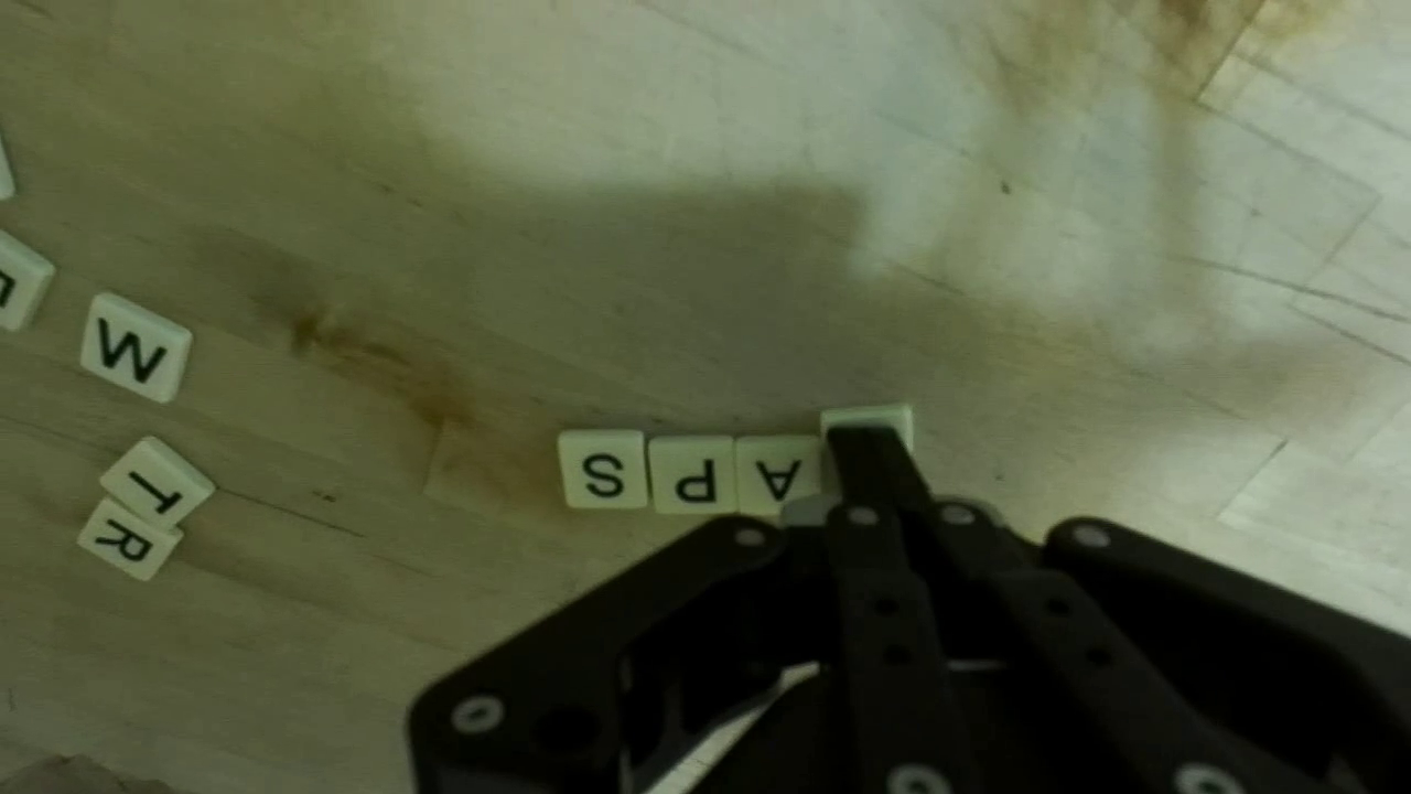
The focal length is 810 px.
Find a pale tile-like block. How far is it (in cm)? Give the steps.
Pixel: (600, 453)
Edge pixels: (561, 469), (646, 469)
Apparent size = 646 - 561 = 85 px
Actual size ≈ 1.9 cm
Distance from the camera = focal length * actual size / apparent size = 810 * 1.9 / 85 = 18.1 cm
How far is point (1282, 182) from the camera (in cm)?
14.4
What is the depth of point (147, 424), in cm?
18.3
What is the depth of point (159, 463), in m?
0.183
